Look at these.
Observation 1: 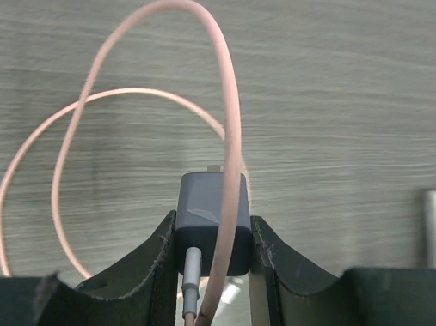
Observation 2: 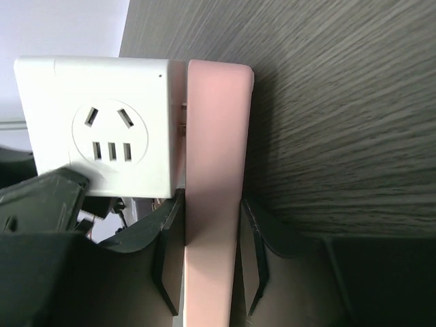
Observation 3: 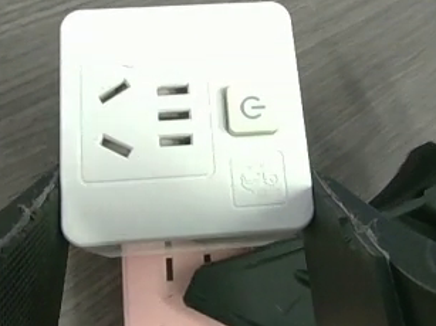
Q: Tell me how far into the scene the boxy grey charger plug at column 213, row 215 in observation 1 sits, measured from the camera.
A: 12.3 cm
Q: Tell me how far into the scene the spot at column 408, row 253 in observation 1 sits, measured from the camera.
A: 32.1 cm
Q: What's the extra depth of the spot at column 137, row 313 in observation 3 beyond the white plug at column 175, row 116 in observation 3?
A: 5.1 cm
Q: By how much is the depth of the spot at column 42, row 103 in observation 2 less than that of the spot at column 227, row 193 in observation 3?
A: 2.7 cm
